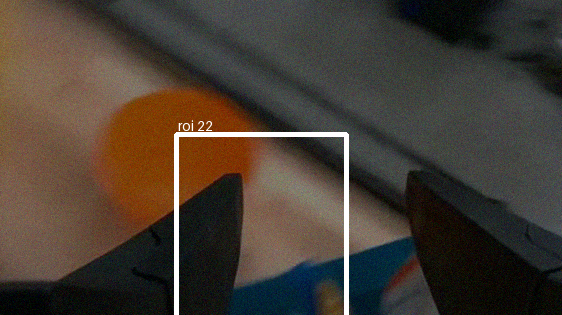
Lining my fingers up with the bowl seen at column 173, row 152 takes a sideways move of 11.7 centimetres left.
